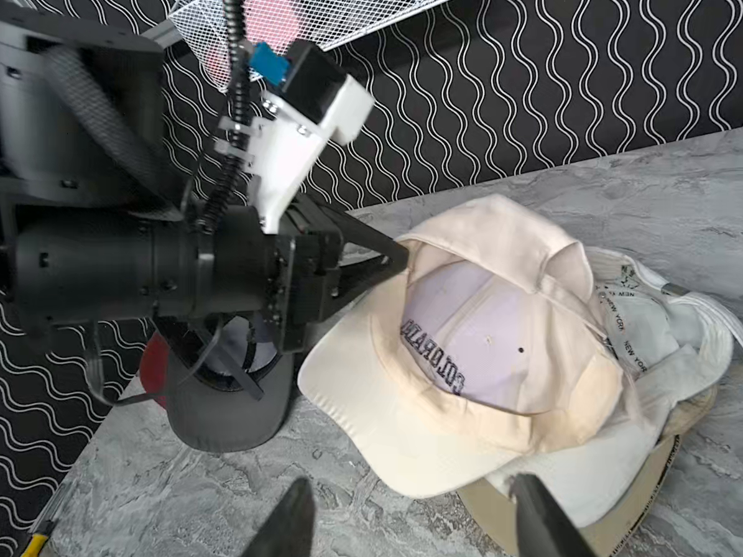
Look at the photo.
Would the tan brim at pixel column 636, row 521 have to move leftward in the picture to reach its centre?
yes
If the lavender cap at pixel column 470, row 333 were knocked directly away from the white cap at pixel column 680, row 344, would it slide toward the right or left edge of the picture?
left
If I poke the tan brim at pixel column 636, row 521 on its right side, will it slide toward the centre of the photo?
yes
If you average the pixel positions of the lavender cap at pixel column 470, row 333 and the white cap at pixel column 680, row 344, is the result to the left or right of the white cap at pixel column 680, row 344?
left
